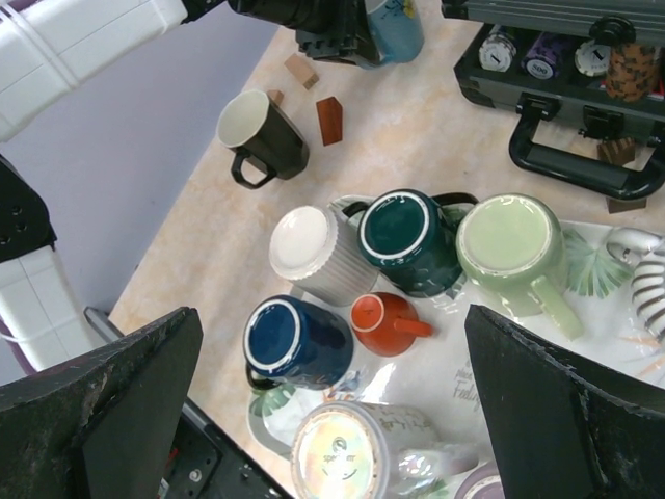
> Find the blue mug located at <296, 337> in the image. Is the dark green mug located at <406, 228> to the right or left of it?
right
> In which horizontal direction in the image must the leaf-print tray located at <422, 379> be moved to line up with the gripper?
left
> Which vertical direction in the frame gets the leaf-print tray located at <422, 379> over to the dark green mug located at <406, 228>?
up
